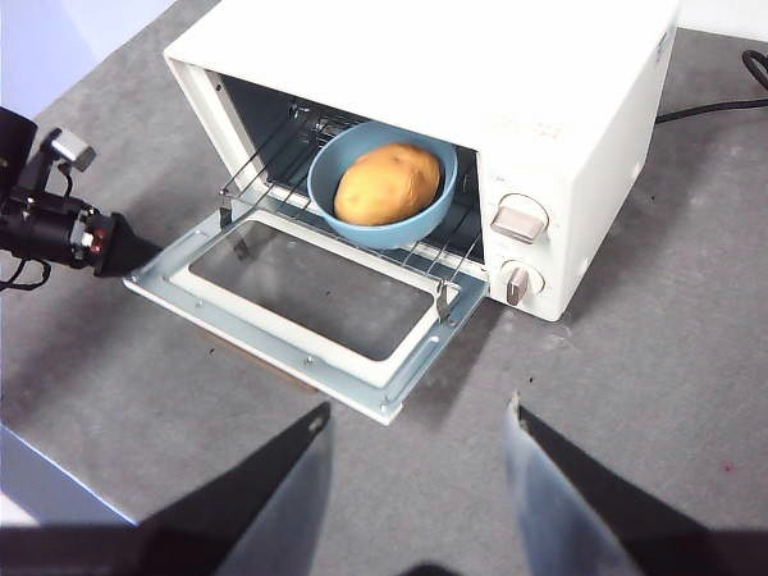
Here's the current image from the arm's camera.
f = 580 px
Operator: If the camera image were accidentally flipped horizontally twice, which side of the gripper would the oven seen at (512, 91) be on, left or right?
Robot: right
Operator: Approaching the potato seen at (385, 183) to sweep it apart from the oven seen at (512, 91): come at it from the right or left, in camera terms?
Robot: right
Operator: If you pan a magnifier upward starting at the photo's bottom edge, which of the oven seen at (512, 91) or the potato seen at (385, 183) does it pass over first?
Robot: the potato
